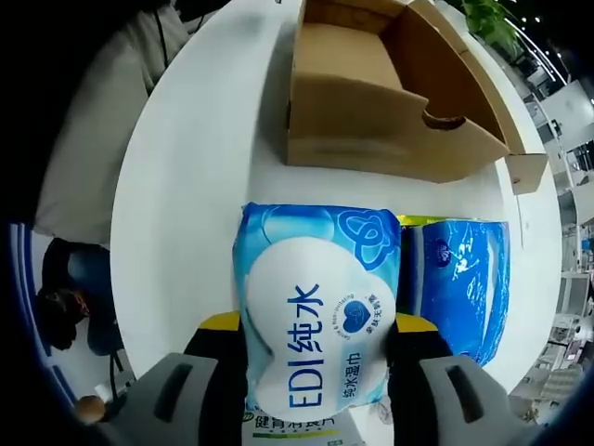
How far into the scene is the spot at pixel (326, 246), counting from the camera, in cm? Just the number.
9.3
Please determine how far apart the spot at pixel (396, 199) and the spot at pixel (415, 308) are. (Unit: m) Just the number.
0.092
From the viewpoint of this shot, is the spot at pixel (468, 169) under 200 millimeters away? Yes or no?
Yes.
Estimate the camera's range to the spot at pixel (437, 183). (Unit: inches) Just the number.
6.5
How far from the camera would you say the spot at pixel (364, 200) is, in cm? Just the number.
15.3
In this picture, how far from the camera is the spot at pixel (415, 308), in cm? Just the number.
12.4
